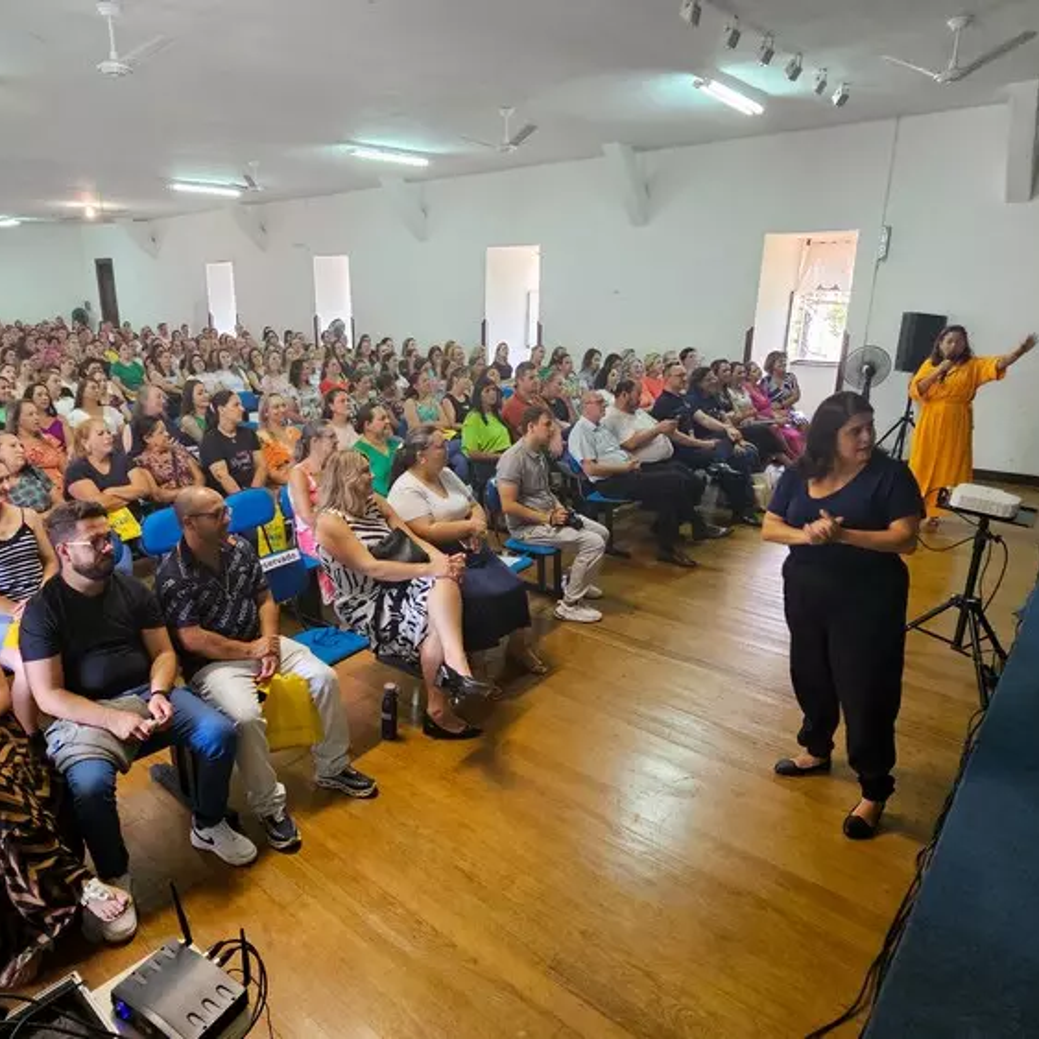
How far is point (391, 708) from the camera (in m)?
3.16
